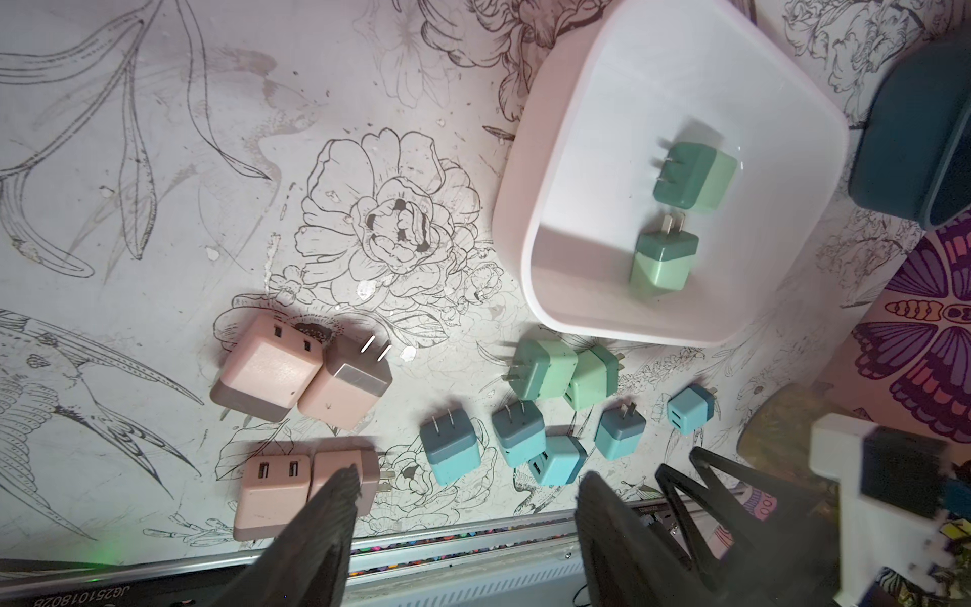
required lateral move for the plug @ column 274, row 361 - Left.
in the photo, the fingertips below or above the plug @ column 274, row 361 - Below.
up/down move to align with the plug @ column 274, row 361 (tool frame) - 2.3 centimetres down.
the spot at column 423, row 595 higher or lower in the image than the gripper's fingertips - Lower.
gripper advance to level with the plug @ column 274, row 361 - 8.8 centimetres.
